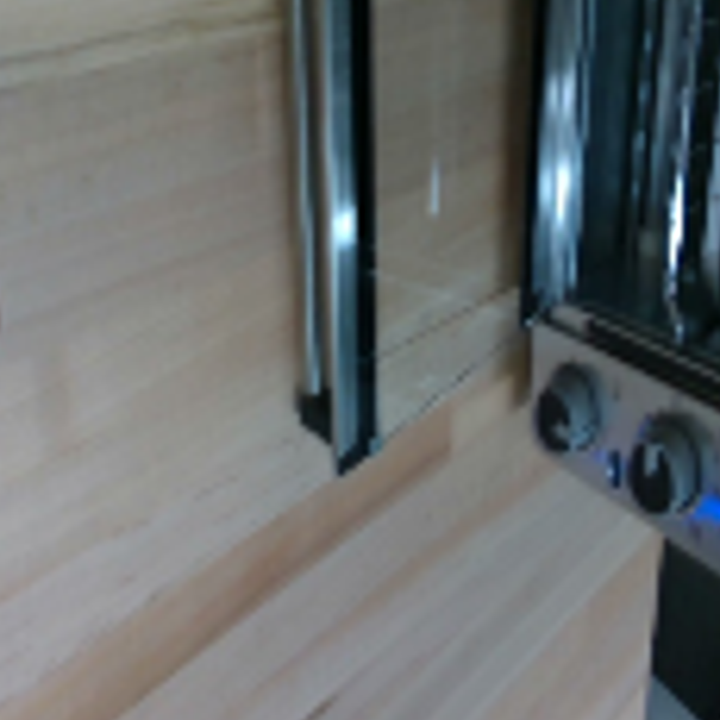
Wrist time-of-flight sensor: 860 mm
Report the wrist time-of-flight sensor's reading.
860 mm

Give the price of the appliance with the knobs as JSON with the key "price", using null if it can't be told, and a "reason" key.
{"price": null, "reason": "The photo doesn't show what the appliance cost."}

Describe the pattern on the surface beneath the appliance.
Wood grain in long strips

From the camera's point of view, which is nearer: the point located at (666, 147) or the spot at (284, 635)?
The spot at (284, 635)

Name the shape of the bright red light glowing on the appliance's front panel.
The light is blue, not red.

